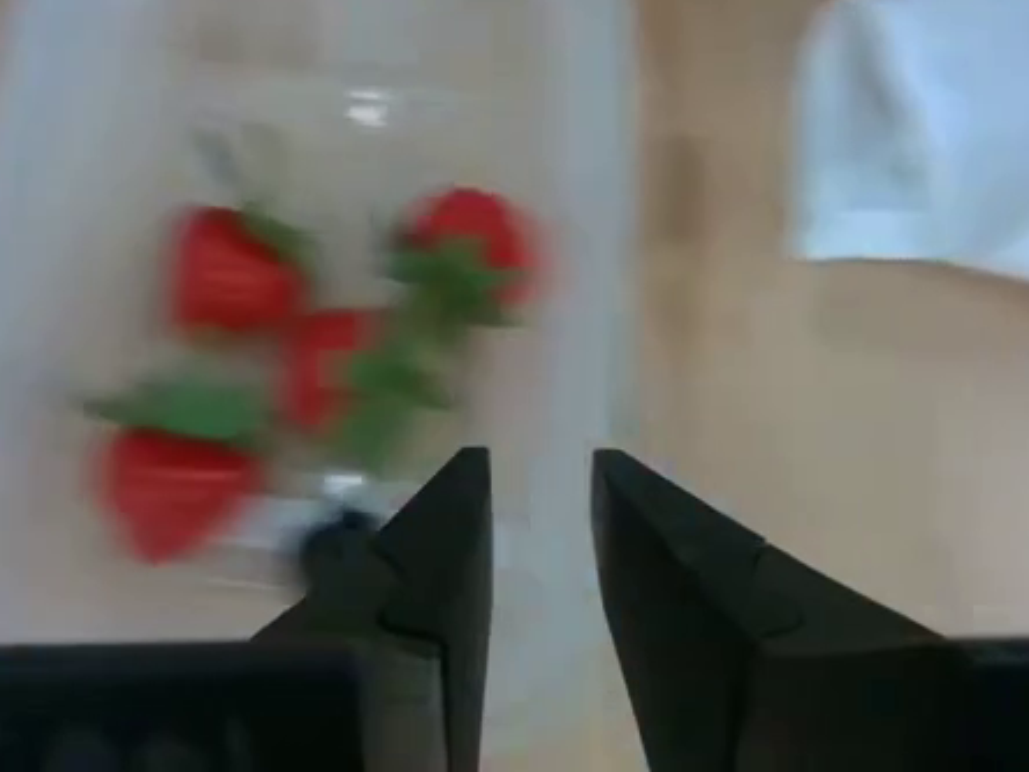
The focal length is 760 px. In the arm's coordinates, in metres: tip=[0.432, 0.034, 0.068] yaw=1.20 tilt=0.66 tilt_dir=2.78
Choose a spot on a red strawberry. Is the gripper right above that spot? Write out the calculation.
Red strawberry: at (242, 288)
Spot straight below the gripper: (535, 522)
Gap right in the image ≈ -0.063 m
Gap up in the image ≈ 0.045 m
Image right, in the arm's axes = (cos(yaw), sin(yaw)) = (cos(1.20), sin(1.20)) = (0.362, 0.932)
Image up, in the arm's axes = (-sin(yaw), cos(yaw)) = (-0.932, 0.362)
Move = gap right × image right + gap up × image up = -0.063 × (0.362, 0.932) + 0.045 × (-0.932, 0.362) = (-0.065, -0.042) m
New position = tip + move = (0.432, 0.034) + (-0.065, -0.042) = (0.367, -0.008) m
Length of the move = √((-0.065)² + (-0.042)²) = 0.077 m
Lined up (within 0.02 m)? 0.077 ≥ 0.02, so no
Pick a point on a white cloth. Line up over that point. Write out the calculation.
White cloth: at (1013, 96)
Spot straight below the gripper: (535, 522)
Gap right in the image ≈ 0.120 m
Gap up in the image ≈ 0.102 m
Image right, in the arm's axes = (cos(yaw), sin(yaw)) = (cos(1.20), sin(1.20)) = (0.362, 0.932)
Image up, in the arm's axes = (-sin(yaw), cos(yaw)) = (-0.932, 0.362)
Move = gap right × image right + gap up × image up = 0.120 × (0.362, 0.932) + 0.102 × (-0.932, 0.362) = (-0.052, 0.149) m
New position = tip + move = (0.432, 0.034) + (-0.052, 0.149) = (0.380, 0.183) m
Length of the move = √((-0.052)² + 0.149²) = 0.158 m
Lined up already (within 0.02 m)? 0.158 ≥ 0.02, so no
